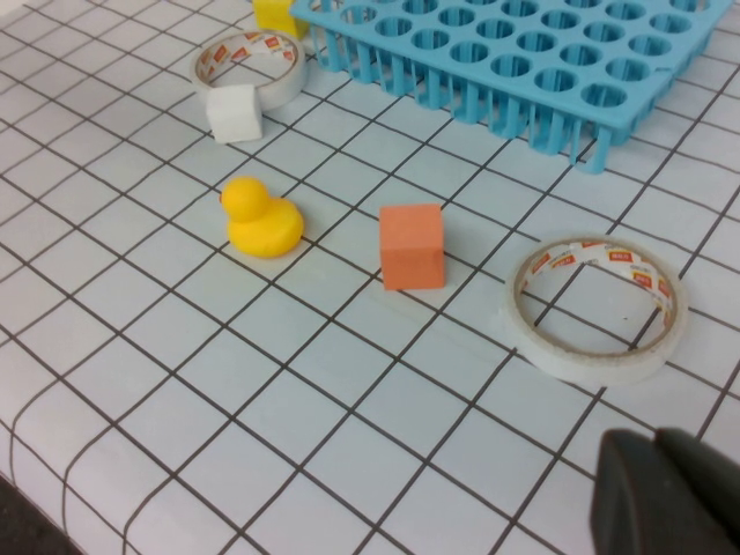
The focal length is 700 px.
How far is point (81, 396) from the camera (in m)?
0.38
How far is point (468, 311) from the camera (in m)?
0.40
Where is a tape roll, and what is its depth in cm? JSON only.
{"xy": [620, 257], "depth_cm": 40.1}
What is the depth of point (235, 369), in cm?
38.7
